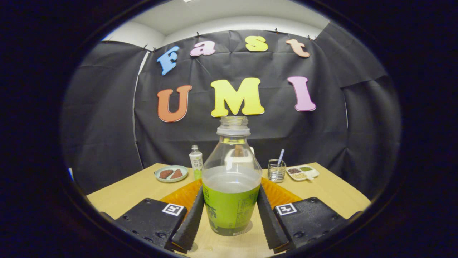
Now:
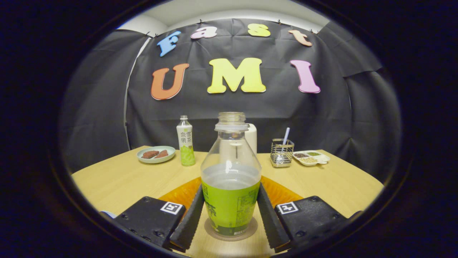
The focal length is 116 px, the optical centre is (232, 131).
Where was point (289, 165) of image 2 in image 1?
[282, 180]
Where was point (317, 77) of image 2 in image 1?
[313, 92]
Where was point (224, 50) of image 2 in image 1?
[224, 70]
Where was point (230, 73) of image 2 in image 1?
[231, 96]
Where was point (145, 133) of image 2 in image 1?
[157, 152]
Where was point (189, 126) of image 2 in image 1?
[200, 154]
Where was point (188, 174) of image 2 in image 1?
hidden
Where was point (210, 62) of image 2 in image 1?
[211, 84]
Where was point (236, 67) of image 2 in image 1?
[236, 89]
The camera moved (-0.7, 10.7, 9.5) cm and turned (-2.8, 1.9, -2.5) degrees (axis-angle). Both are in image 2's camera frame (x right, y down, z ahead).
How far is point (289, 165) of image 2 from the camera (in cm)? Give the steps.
In image 1: (282, 180)
Lens distortion: too large to triangulate
Depth ≈ 38.9 cm
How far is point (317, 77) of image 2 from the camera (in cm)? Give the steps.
In image 1: (313, 92)
Lens distortion: too large to triangulate
Depth ≈ 54.0 cm
